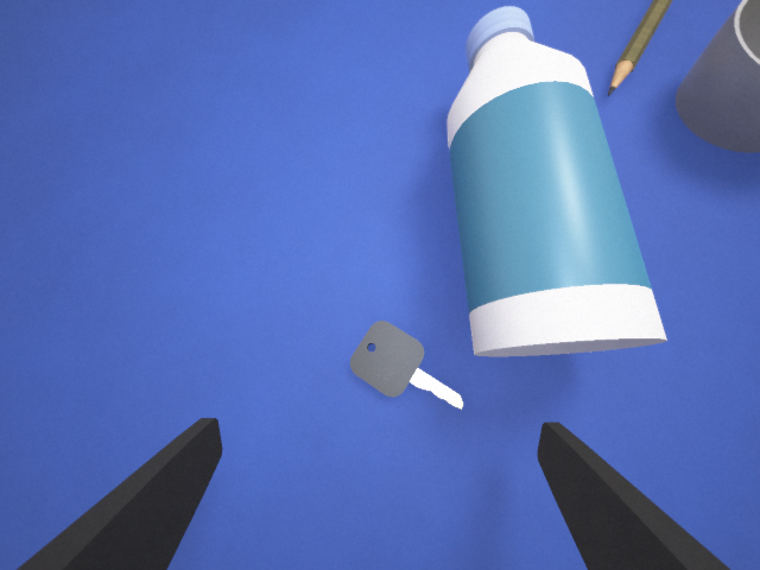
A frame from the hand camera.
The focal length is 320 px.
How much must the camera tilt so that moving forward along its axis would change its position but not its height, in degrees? 72
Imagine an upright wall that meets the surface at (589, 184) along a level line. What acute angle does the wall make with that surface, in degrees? 78
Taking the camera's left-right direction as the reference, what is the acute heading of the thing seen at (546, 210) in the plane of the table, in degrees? 88
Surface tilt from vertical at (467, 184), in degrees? 22
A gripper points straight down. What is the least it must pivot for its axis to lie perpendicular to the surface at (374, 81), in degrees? 0
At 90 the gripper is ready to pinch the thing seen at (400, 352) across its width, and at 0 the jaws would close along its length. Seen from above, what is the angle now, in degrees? 32
